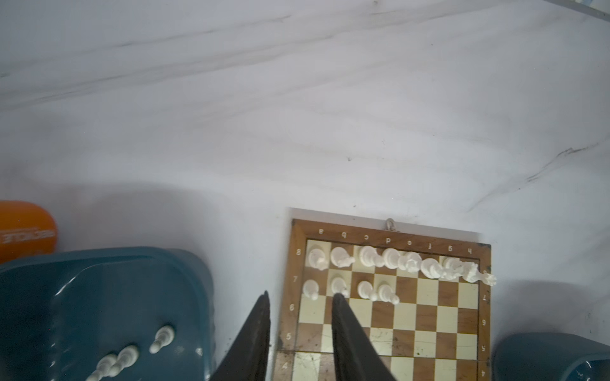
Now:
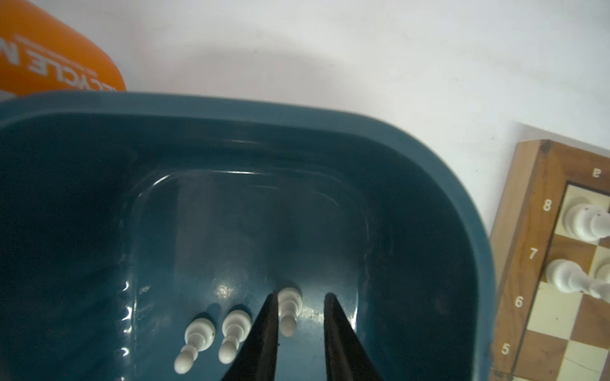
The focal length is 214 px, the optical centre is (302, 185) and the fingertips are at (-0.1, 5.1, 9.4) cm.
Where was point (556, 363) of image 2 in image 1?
[318, 339]
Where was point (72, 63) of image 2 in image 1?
[23, 229]
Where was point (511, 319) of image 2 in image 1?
[289, 318]
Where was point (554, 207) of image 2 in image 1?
[302, 252]
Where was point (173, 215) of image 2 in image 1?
[85, 292]
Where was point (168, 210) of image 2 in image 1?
[82, 290]
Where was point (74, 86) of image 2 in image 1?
[24, 240]
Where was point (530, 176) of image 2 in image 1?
[290, 238]
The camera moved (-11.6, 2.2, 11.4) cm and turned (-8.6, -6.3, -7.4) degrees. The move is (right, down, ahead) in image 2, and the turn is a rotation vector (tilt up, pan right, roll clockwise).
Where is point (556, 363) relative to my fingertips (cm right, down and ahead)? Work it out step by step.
Same point in image 1: (318, 339)
Lens distortion: small
Without the rotation = (318, 339) rotated by (8.6, 6.3, 7.4) degrees = (323, 298)
Disparity in x = 323 - 556 = -233 px
Pixels from centre = 323 - 302 = 21 px
Depth = (focal length * move right - pixels from centre * move ahead) / disparity = (214 * (-11.6) - 21 * 11.4) / (-233) = (-2482.4 - 239.4) / (-233) = -2721.8 / (-233) = 11.7 cm
Right of the camera ~ 13.9 cm
Down from the camera ~ 9.1 cm
Offset = (right, down, depth) - fingertips = (13.9, 9.1, 11.7) - (-0.1, 5.1, 9.4) = (14.0, 4.0, 2.3) cm
Between the fingers? no
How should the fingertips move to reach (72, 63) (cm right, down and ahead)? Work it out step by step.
Same point in image 1: (23, 229)
Lens distortion: small, but non-square pixels can throw off triangulation
Depth ~ 8.3 cm
Right of the camera ~ -8.9 cm
Down from the camera ~ -4.4 cm
Offset = (right, down, depth) - fingertips = (-8.9, -4.4, 8.3) - (-0.1, 5.1, 9.4) = (-8.8, -9.5, -1.1) cm
Between the fingers? no
